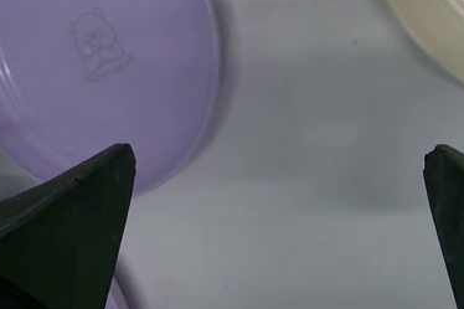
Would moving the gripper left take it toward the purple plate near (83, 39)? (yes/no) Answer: yes
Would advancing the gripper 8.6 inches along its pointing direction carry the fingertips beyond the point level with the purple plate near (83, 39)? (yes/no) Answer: yes
